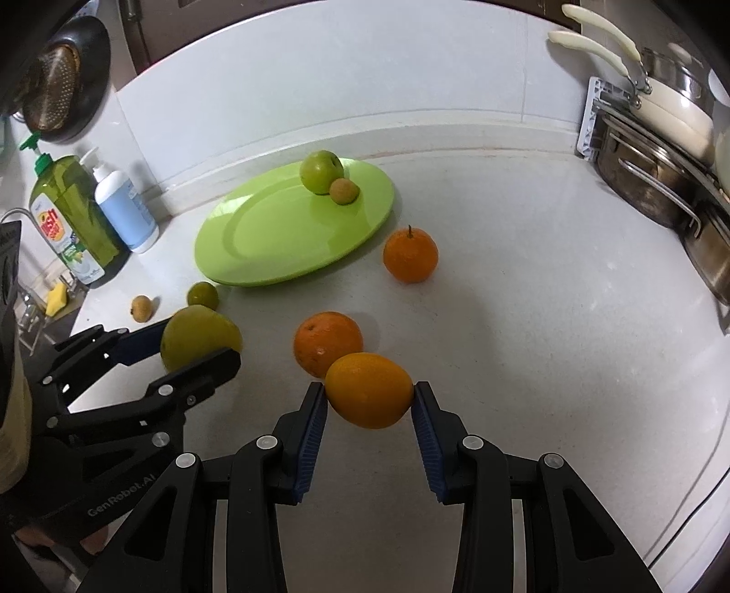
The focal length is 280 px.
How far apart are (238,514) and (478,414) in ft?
0.47

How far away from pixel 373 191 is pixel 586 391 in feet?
0.86

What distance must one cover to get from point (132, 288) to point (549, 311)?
460 mm

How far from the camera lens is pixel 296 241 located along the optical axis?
10.07 inches

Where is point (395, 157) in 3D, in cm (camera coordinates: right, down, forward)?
(3.8, -22.1, 35.1)

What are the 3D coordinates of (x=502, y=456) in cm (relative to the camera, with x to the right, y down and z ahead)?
(3.8, 4.0, 6.6)

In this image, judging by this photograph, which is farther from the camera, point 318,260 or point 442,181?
point 442,181

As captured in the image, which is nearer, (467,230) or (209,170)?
(467,230)

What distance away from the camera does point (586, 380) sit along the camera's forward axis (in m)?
0.15

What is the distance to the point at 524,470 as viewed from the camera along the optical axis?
6.4 centimetres

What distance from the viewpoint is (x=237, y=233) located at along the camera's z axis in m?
0.28

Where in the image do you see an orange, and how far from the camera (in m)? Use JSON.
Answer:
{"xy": [369, 389], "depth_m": 0.104}

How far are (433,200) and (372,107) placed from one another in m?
0.17

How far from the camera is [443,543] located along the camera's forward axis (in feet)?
0.36

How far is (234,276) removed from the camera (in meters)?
0.22

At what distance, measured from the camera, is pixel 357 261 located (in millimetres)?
237

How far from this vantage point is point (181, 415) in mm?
97
